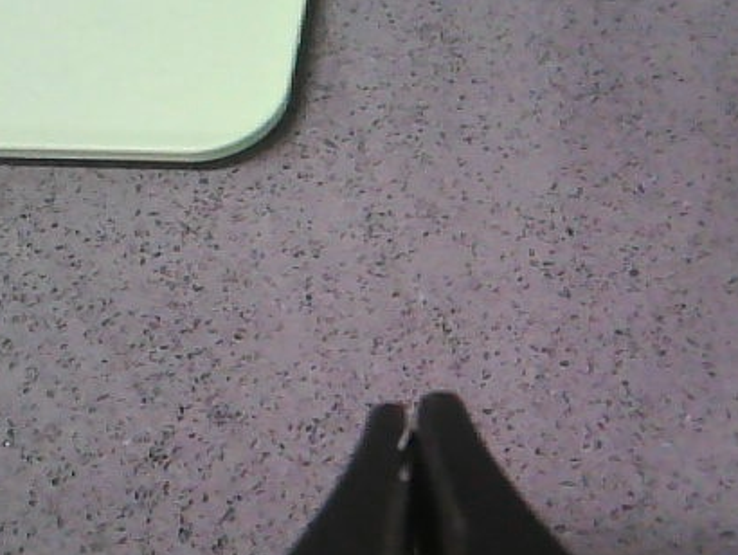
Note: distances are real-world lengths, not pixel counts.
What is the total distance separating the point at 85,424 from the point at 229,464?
0.162 feet

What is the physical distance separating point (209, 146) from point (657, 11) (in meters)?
0.196

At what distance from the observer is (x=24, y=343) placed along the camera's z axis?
0.307 m

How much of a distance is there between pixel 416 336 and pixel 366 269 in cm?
3.2

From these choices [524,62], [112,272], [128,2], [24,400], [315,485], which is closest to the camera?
[315,485]

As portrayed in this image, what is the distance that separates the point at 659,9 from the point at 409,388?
202mm

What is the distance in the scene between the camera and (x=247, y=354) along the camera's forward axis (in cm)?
29.8

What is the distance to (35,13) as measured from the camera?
39.1 centimetres

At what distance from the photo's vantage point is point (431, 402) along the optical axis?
0.367ft

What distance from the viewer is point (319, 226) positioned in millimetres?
322

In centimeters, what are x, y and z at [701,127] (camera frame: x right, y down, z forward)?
(12.7, -5.7, 33.2)

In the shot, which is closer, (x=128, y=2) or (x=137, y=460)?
(x=137, y=460)

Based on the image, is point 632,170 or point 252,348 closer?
point 252,348

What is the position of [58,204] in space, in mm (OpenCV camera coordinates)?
(-116, -28, 337)

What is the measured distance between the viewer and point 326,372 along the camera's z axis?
292 mm

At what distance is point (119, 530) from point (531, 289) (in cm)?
15.0

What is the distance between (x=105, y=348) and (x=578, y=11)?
9.19 inches

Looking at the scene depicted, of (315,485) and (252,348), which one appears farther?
(252,348)

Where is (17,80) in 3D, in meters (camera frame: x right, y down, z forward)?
(-0.145, -0.081, 0.370)

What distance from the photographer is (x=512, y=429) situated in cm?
27.6

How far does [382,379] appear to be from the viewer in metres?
0.289

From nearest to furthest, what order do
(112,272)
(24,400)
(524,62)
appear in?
(24,400), (112,272), (524,62)

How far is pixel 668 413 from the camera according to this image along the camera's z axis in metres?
0.274
